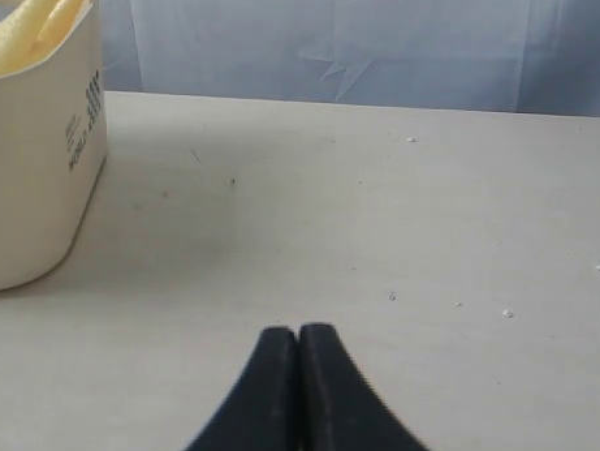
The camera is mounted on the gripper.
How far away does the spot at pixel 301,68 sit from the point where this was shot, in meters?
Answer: 0.764
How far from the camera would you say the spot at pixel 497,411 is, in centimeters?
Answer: 33.7
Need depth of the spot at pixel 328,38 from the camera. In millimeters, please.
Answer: 738
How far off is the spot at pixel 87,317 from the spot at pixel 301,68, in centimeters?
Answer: 47.0
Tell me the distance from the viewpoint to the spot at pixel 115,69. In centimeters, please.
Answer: 81.4
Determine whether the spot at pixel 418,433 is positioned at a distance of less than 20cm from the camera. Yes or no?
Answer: no
